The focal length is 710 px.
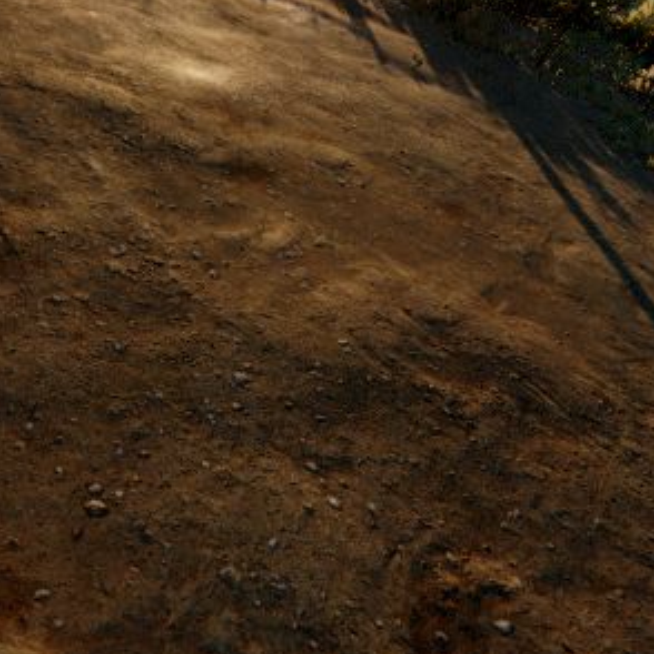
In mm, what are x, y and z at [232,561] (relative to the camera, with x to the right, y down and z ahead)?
(-586, 1359, 4287)

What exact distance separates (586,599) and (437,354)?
2.18 meters

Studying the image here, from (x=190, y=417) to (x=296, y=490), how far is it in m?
0.87

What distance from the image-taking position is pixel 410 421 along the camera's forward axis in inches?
232

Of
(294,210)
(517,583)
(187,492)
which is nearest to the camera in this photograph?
(187,492)

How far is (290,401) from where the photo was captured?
5474 mm

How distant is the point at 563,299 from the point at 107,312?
211 inches

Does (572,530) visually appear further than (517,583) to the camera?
Yes

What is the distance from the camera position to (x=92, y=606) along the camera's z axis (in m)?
3.77

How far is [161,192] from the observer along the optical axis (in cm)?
685

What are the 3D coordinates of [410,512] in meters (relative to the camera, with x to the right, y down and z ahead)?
(0.51, 1.24, 5.20)

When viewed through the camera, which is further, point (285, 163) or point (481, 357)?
point (285, 163)

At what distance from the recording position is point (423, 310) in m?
7.09

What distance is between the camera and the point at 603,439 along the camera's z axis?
6.82 m

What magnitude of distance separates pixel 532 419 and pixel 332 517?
249 cm

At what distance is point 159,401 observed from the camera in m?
4.93

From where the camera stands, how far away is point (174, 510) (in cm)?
436

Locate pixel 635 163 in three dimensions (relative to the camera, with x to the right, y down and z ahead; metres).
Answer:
(5.41, -3.04, 13.90)

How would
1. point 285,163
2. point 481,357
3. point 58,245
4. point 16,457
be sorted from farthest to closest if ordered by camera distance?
point 285,163 > point 481,357 > point 58,245 > point 16,457

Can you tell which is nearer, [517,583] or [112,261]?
[517,583]

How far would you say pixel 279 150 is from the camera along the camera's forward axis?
8479 millimetres

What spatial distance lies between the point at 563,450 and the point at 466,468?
3.61 feet

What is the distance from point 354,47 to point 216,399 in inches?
384
